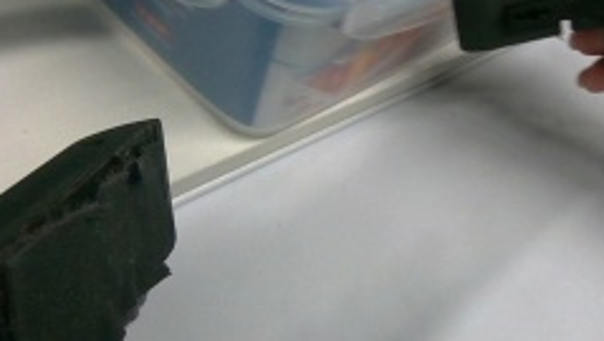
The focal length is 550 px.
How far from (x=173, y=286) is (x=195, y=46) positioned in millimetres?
79

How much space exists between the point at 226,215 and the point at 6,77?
8.4cm

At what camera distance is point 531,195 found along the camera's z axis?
0.240 meters

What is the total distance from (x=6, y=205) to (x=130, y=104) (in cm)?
13.5

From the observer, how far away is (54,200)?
70 mm

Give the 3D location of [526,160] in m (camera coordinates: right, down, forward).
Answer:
(0.110, -0.005, 0.256)

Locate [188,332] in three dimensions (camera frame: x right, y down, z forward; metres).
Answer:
(-0.031, 0.045, 0.166)

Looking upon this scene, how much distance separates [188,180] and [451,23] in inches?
5.89

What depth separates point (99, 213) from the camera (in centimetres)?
7.5

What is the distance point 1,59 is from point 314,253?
12.3 cm

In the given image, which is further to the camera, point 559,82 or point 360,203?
point 559,82

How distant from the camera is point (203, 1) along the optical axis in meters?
0.178

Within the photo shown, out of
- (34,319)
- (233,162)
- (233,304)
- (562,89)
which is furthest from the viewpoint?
(562,89)

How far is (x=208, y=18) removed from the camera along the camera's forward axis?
0.598ft

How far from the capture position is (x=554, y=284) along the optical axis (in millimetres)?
210

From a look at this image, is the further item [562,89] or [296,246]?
[562,89]

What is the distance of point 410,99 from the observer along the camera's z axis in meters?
0.262

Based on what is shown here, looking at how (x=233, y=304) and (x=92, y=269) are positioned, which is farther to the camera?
(x=233, y=304)

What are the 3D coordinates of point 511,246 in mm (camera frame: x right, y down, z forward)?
(86, 31, 217)

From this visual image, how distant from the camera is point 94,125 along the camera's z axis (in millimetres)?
189

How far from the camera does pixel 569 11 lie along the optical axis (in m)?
0.191

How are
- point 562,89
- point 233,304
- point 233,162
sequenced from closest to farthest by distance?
point 233,304, point 233,162, point 562,89
